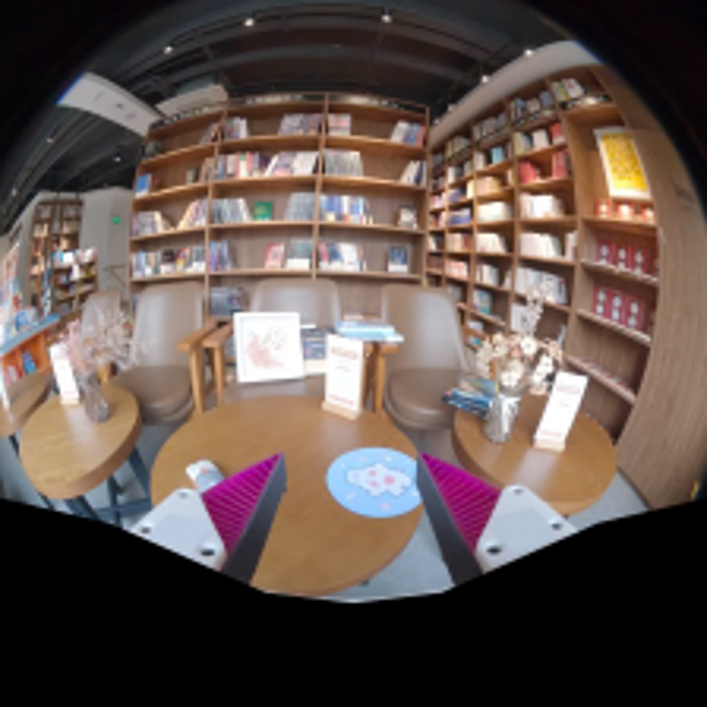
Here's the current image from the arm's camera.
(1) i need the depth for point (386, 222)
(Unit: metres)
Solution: 2.215
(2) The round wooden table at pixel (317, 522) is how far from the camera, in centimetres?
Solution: 40.2
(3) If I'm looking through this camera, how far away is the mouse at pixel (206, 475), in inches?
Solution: 16.4
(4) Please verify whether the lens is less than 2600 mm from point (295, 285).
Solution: yes
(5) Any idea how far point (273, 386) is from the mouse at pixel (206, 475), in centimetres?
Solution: 64.2
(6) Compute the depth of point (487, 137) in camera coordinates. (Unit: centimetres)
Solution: 208.3
